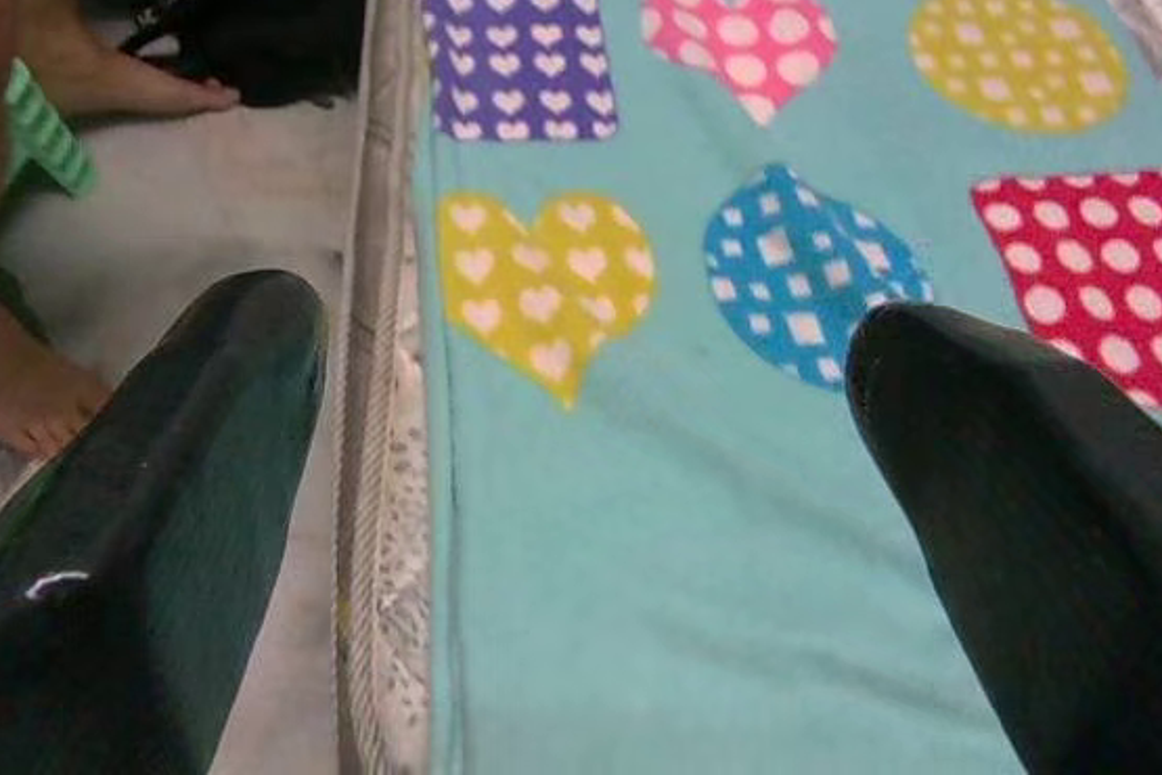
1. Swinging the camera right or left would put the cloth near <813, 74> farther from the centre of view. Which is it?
left
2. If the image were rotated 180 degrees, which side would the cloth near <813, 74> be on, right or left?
left
